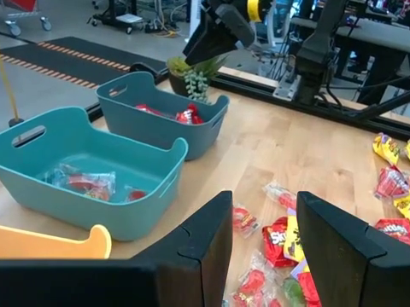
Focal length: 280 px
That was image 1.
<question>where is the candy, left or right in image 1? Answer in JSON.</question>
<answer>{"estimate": "right"}</answer>
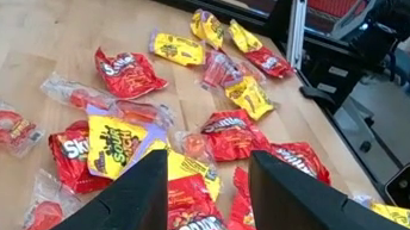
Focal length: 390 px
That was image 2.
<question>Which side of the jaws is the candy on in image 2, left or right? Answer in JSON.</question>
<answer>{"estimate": "left"}</answer>
